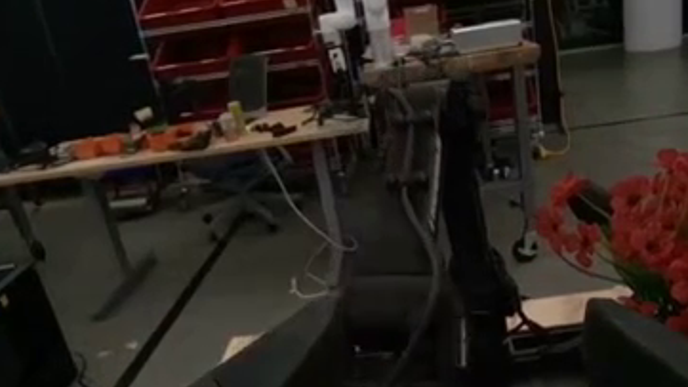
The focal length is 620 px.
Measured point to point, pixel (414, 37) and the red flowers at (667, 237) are three hundred fourteen centimetres apart.
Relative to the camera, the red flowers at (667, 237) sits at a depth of forty centimetres.
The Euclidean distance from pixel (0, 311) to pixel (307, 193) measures two hundred sixteen centimetres.
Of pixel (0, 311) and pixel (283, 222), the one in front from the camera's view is pixel (0, 311).
